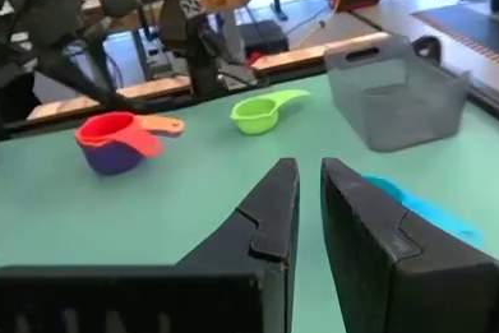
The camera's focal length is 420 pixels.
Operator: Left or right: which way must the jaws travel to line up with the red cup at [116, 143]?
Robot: left
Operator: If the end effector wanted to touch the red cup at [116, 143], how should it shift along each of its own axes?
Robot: 192 mm to the left, then 146 mm down, then 327 mm forward
